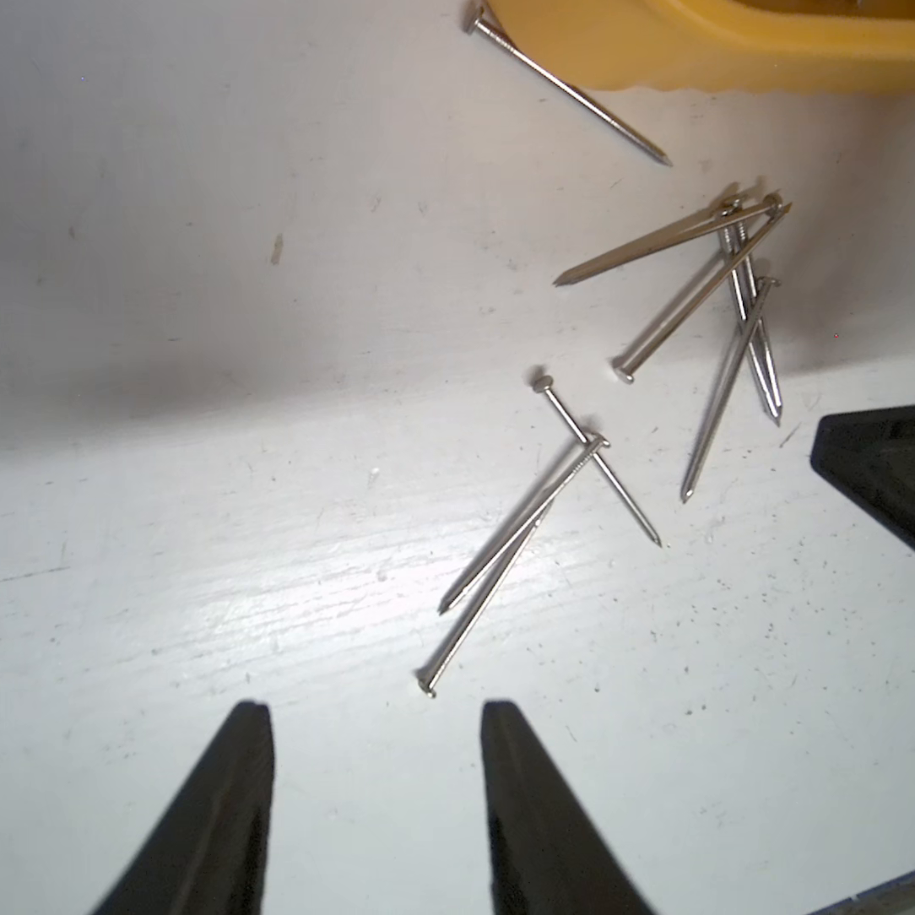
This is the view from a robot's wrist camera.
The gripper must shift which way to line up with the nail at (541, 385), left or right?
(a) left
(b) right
b
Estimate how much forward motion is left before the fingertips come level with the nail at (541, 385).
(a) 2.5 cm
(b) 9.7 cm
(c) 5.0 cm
b
